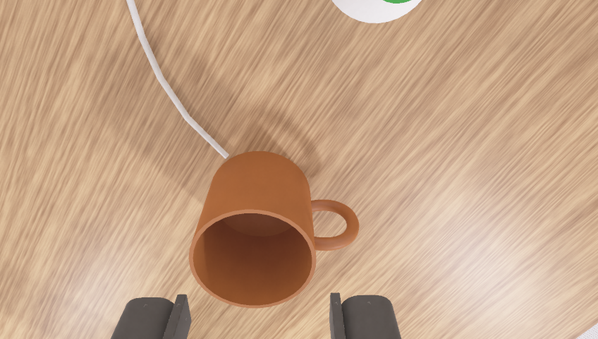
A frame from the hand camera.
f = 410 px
Q: Where along the depth axis is the mug at 261,242, counting from the camera? Reply in plain English.
A: 38.5 cm, roughly.
Q: Are the camera and the surface at 511,221 separated by more than 50 cm?
A: no
Q: How far is the surface at 127,66 away from the mug at 261,242? Reply in plain English.
A: It's about 18.9 cm.
Q: Let me know the depth of the surface at 127,66. Reply in plain English.
A: The depth is 31.8 cm.
